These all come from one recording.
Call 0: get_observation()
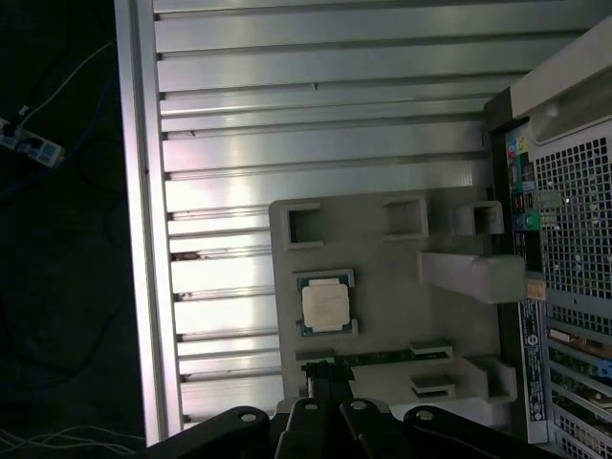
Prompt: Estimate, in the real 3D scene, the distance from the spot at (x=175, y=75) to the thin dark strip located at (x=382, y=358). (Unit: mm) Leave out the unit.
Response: 344

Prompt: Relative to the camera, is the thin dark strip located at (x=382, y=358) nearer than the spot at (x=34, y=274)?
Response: yes

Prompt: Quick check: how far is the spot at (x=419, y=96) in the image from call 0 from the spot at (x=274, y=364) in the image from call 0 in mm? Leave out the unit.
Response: 304

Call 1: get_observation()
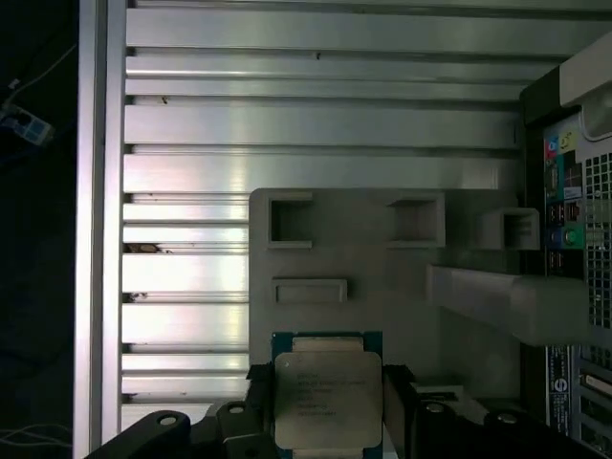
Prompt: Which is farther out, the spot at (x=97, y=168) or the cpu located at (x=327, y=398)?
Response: spot at (x=97, y=168)

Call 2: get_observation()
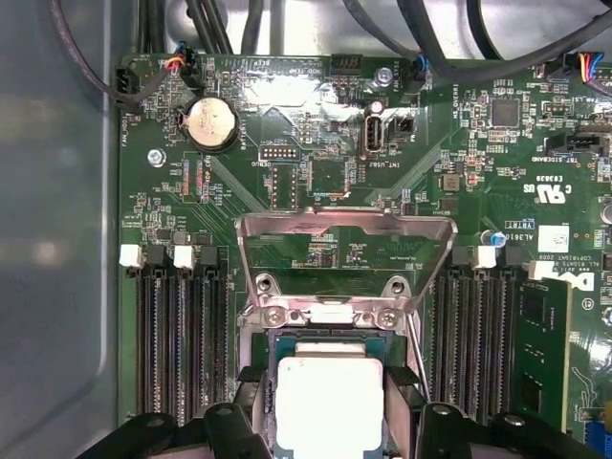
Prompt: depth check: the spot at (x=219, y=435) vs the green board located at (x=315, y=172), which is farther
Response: green board located at (x=315, y=172)

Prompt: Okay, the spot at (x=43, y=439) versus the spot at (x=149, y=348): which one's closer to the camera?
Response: spot at (x=43, y=439)

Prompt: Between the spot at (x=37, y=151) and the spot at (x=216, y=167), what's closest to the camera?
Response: spot at (x=37, y=151)

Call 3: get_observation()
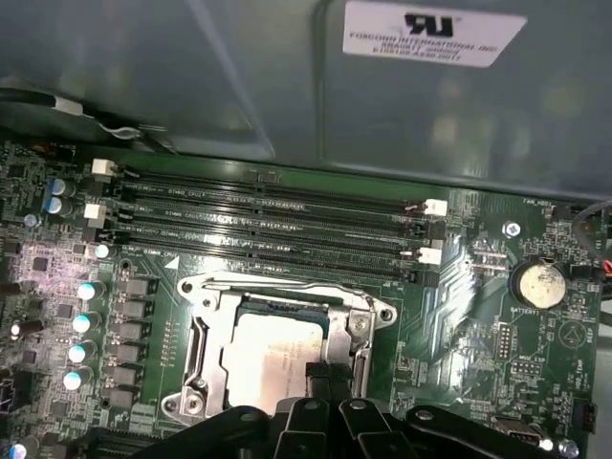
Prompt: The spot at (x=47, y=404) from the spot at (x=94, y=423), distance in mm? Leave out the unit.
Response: 26

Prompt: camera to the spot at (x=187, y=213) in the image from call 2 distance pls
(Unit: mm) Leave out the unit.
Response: 161

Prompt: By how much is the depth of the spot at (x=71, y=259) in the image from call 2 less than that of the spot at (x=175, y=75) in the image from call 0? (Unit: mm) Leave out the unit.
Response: 237

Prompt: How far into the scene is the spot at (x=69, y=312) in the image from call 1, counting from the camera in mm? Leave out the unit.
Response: 1100

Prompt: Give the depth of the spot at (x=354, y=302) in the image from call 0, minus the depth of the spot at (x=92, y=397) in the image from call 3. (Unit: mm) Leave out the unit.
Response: 186

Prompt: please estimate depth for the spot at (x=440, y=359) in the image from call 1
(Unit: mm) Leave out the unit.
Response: 301

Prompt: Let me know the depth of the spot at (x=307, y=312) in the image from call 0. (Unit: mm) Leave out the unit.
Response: 352

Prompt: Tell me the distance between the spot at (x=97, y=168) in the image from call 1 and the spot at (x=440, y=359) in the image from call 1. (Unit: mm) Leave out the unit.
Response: 315

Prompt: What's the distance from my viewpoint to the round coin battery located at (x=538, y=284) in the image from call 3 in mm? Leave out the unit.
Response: 169

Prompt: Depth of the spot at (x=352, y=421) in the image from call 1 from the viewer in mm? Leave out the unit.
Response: 143

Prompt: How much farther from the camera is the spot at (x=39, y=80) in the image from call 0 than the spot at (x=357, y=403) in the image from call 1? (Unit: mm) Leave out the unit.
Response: 1038

